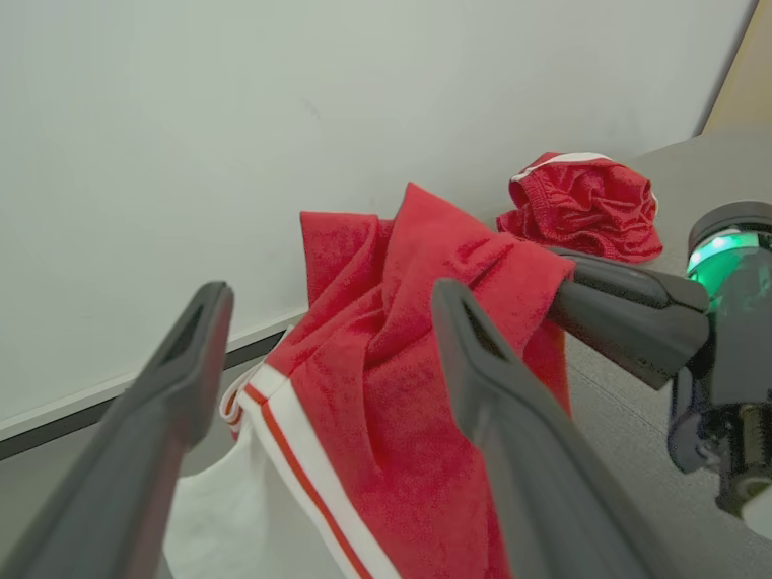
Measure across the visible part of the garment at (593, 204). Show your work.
True size: about 16.1 cm
Edges: (509, 186), (654, 217)
Size in the image = sqrt((654 - 509)^2 + (217 - 186)^2) = 148 px
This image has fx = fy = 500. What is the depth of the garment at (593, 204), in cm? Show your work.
Distance = focal length * true size / size in the image = 500 * 16.1 / 148 = 54.4 cm
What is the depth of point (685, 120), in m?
1.445
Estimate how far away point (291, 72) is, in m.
0.675
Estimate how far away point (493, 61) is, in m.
0.875
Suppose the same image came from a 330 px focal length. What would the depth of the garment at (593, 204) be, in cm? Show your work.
Distance = focal length * true size / size in the image = 330 * 16.1 / 148 = 35.9 cm
